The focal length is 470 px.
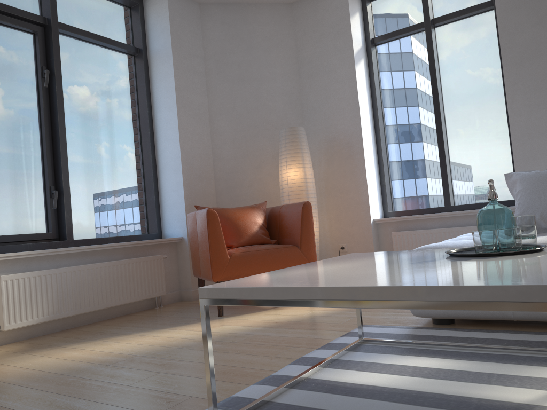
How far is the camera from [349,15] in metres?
4.73

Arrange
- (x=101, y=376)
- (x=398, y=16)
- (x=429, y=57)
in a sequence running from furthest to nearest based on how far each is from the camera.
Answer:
(x=398, y=16)
(x=429, y=57)
(x=101, y=376)

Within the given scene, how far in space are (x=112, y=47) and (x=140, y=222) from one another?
1681mm

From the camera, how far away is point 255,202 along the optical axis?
4891 mm

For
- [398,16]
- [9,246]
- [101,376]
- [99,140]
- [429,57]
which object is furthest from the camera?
[398,16]

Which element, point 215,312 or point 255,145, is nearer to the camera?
point 215,312

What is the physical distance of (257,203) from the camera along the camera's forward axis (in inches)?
193

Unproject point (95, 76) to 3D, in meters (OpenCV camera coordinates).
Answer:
(-1.63, -1.18, 4.33)

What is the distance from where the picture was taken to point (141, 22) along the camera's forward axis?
4.69 meters

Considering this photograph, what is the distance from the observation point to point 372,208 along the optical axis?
467 centimetres

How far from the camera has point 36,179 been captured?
377cm

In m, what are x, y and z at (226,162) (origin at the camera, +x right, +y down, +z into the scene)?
(-0.48, -0.44, 4.87)

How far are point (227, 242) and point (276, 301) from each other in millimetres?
2546

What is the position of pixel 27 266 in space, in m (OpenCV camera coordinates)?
(-1.73, 0.43, 3.32)

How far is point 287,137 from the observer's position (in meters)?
4.52

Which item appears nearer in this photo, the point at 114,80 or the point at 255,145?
the point at 114,80

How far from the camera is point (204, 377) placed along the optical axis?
2015 mm

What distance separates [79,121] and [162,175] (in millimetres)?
895

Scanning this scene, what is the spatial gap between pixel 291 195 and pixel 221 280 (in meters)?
1.32

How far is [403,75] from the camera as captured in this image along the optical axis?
16.1 ft

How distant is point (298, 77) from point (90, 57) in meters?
2.07

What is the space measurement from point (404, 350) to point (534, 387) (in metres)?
0.63

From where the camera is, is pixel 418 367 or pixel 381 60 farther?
pixel 381 60
